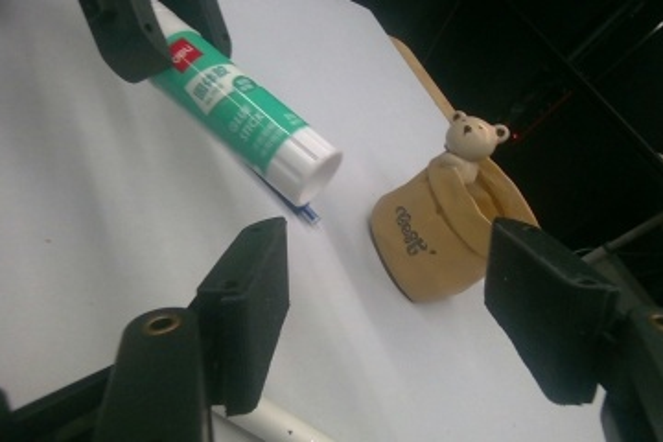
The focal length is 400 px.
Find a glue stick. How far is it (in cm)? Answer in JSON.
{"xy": [264, 131], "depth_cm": 13.1}
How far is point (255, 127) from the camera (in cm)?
13.1
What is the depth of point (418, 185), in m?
0.241
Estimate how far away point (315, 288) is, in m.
0.219
